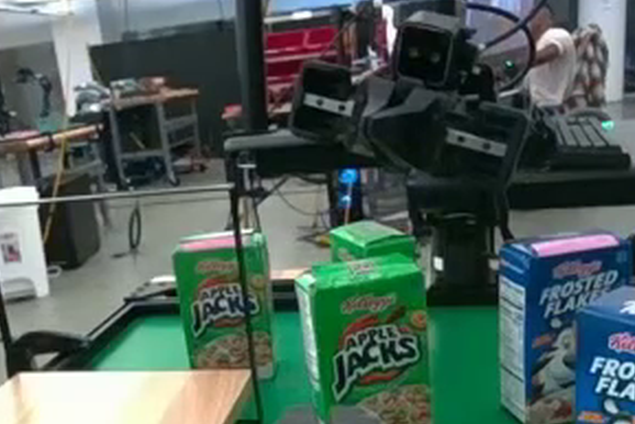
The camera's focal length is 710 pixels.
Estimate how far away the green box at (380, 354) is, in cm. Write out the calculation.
Real span ≈ 7.8 cm
Endpoints: (306, 364), (428, 349)
Apparent span = √((428 − 306)² + (364 − 349)²) = 123 px
Distance from the camera = focal length × real span ÷ apparent span = 710 × 7.8 ÷ 123 = 45.0 cm
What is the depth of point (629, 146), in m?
1.098
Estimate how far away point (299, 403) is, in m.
0.560
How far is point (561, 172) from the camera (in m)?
1.041
